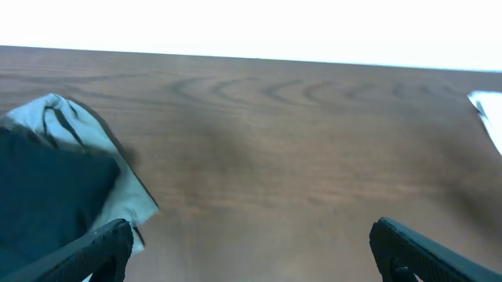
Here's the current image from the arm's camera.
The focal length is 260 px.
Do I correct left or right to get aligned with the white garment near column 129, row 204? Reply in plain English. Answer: To reach the white garment near column 129, row 204, the hand has to go left.
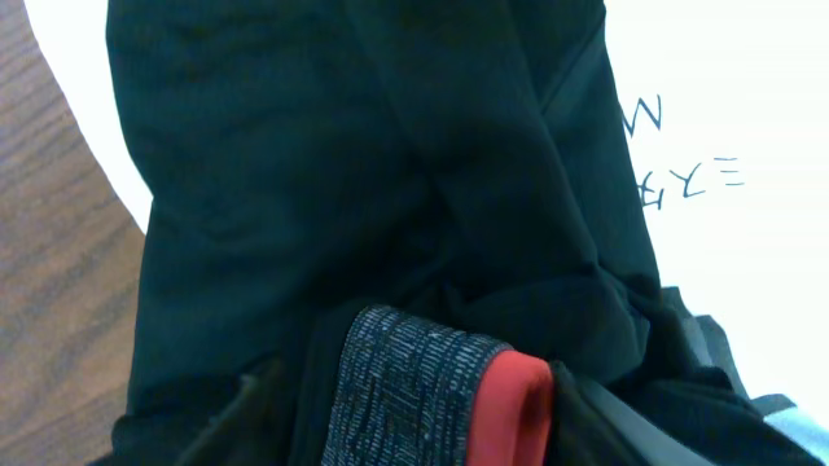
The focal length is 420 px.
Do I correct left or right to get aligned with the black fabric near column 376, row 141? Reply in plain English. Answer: To reach the black fabric near column 376, row 141, the hand has to go left.
